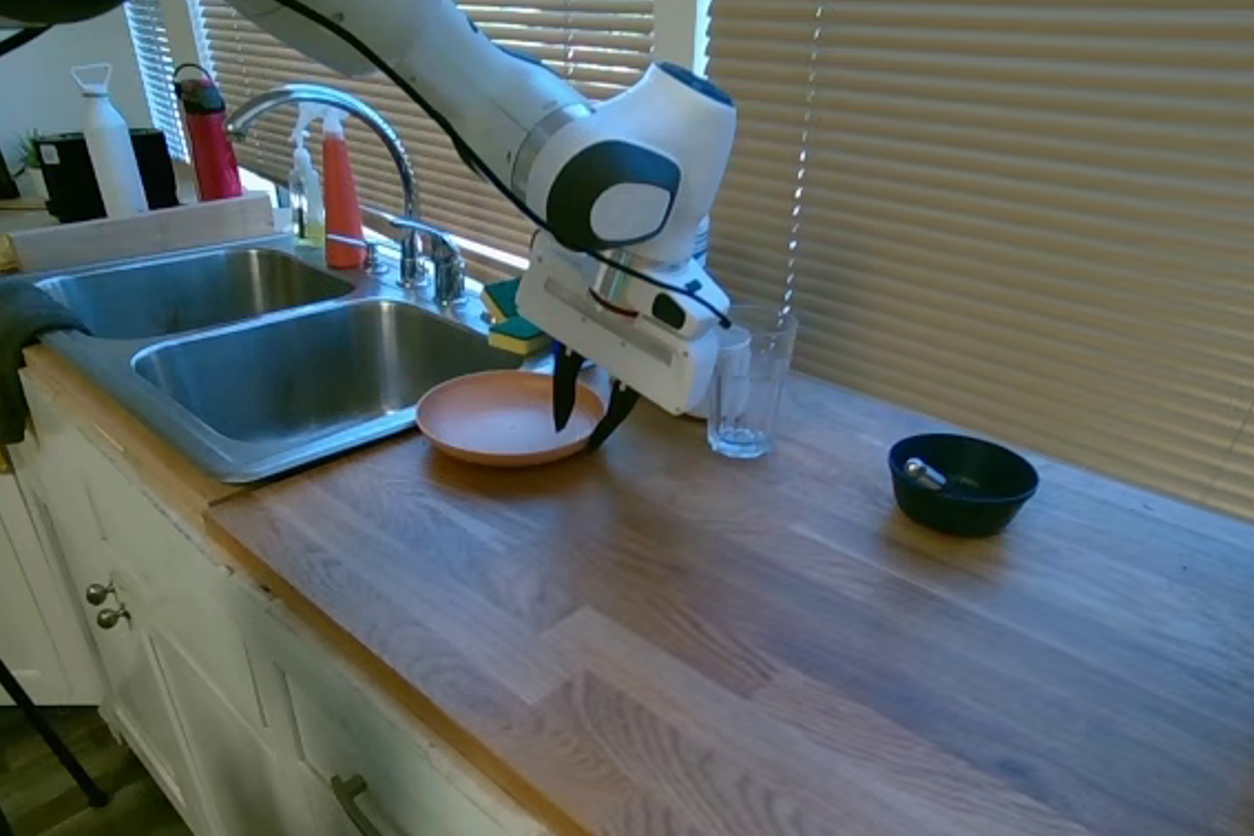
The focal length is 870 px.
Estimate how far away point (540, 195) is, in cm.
60.2
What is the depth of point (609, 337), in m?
0.766
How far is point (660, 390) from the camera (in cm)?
75.8
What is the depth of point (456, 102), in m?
0.623
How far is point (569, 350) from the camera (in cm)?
80.8
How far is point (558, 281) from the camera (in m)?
0.776
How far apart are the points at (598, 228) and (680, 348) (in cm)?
14.3
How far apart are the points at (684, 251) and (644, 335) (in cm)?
8.1
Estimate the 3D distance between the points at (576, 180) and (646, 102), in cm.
8.3
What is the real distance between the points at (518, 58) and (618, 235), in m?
0.155
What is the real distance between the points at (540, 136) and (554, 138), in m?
0.012
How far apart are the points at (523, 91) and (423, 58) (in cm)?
7.7
